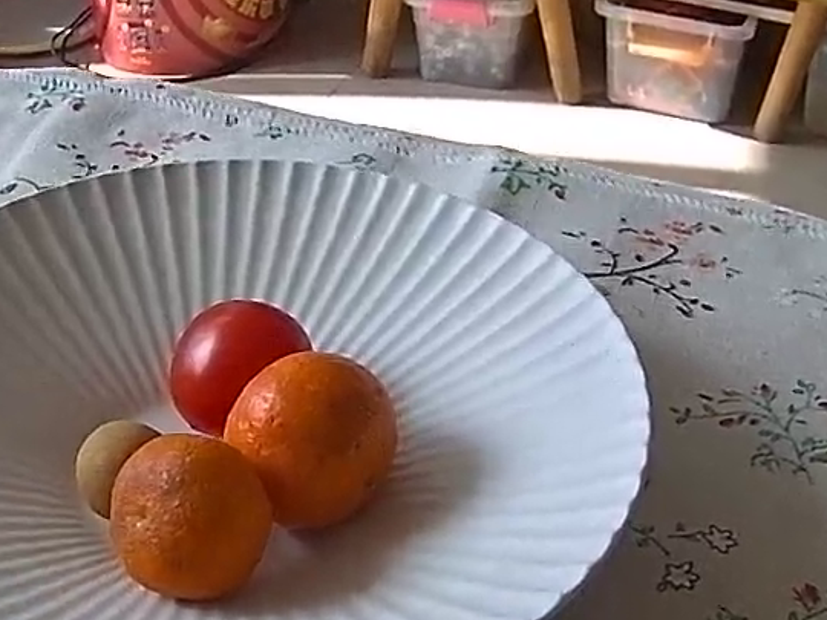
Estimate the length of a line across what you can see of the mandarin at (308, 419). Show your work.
Physical size: about 3.9 cm
Edge pixels: (273, 365), (364, 506)
Size in pixels = sqrt((364 - 273)^2 + (506 - 365)^2) = 168 px
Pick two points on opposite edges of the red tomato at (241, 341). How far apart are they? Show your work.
Physical size: about 3.6 cm
Edge pixels: (176, 405), (277, 307)
Size in pixels = sqrt((277 - 176)^2 + (405 - 307)^2) = 141 px
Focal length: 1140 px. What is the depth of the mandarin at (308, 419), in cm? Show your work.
Distance = focal length * physical size / size in pixels = 1140 * 3.9 / 168 = 26.5 cm
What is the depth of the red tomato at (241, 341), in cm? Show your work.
Distance = focal length * physical size / size in pixels = 1140 * 3.6 / 141 = 29.1 cm
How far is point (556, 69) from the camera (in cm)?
116.1
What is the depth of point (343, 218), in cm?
33.4
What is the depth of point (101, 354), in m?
0.32
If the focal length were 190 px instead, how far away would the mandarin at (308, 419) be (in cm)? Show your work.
Distance = focal length * physical size / size in pixels = 190 * 3.9 / 168 = 4.4 cm
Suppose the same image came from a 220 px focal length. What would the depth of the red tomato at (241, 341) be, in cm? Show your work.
Distance = focal length * physical size / size in pixels = 220 * 3.6 / 141 = 5.6 cm
